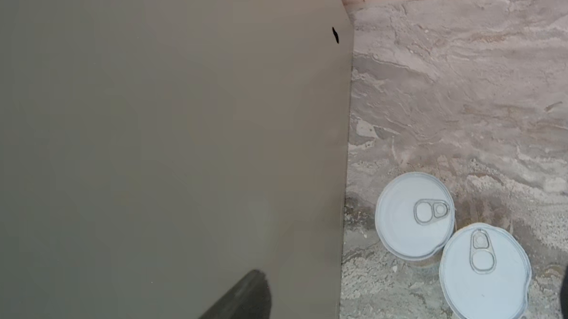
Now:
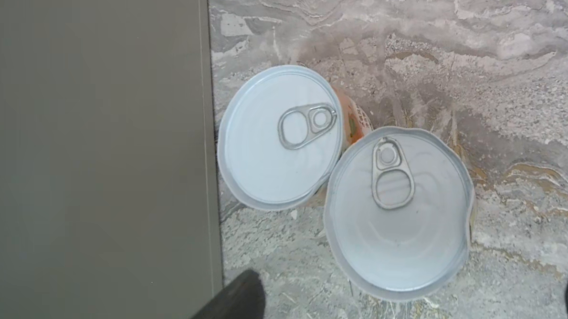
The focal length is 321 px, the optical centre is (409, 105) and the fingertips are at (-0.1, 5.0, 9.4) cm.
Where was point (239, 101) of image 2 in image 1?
[390, 187]
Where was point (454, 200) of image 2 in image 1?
[519, 276]
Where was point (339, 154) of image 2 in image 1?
[450, 233]
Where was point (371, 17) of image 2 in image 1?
[460, 144]
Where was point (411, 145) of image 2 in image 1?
[495, 237]
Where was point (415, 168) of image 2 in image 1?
[496, 251]
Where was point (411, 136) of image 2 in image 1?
[495, 231]
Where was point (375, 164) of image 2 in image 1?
[473, 243]
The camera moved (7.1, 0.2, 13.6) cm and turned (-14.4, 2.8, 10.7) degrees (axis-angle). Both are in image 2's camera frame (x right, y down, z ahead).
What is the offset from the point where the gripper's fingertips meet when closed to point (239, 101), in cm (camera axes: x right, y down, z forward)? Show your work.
Same point in image 1: (390, 187)
Lens distortion: small
With the camera's turn undone = (390, 187) rotated by (14.4, -2.8, -10.7) degrees = (383, 109)
Disparity in x = 383 - 239 = 144 px
Pixels from centre = 383 - 409 = -26 px
Depth = (focal length × move right - pixels from centre × move ahead) / disparity = (321 × 7.1 - (-26) × 13.6) / 144 = (2279.1 - (-353.6)) / 144 = 2632.7 / 144 = 18.3 cm
Right of the camera = (x - centre x) × depth / focal length = (239 - 409) × 18.3 / 321 = -9.7 cm
Down from the camera = (y - centre y) × depth / focal length = (101 - 105) × 18.3 / 321 = -0.2 cm
From the fingertips = (right, down, depth) - fingertips = (-9.7, -0.2, 18.3) - (-0.1, 5.0, 9.4) = (-9.6, -5.2, 8.9) cm
Between the fingers? no
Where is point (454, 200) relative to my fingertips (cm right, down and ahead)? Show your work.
Same point in image 1: (519, 276)
Lens distortion: small
With the camera's turn undone = (519, 276) rotated by (14.4, -2.8, -10.7) degrees = (513, 163)
Disparity in x = 513 - 454 = 59 px
Pixels from centre = 513 - 409 = 104 px
Depth = (focal length × move right - pixels from centre × move ahead) / disparity = (321 × 7.1 - 104 × 13.6) / 59 = (2279.1 - 1414.4) / 59 = 864.7 / 59 = 14.7 cm
Right of the camera ≈ 2.1 cm
Down from the camera ≈ 4.1 cm
From the fingertips = (right, down, depth) - fingertips = (2.1, 4.1, 14.7) - (-0.1, 5.0, 9.4) = (2.2, -0.9, 5.3) cm
Between the fingers? no
